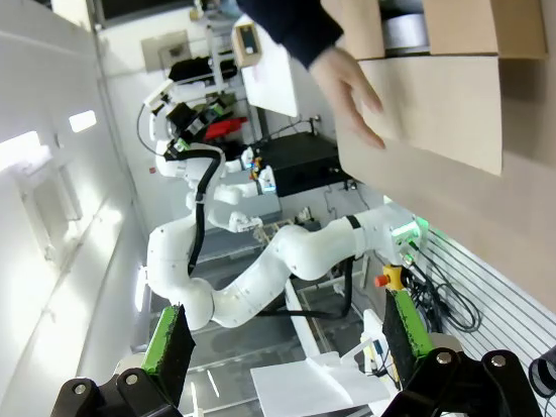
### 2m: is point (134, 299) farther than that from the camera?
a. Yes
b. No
a

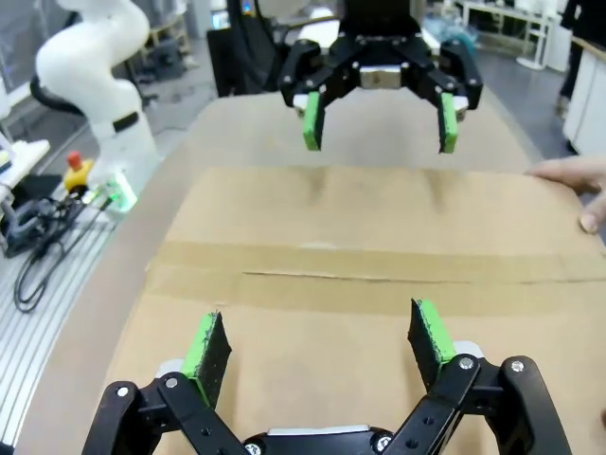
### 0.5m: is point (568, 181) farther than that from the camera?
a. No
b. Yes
a

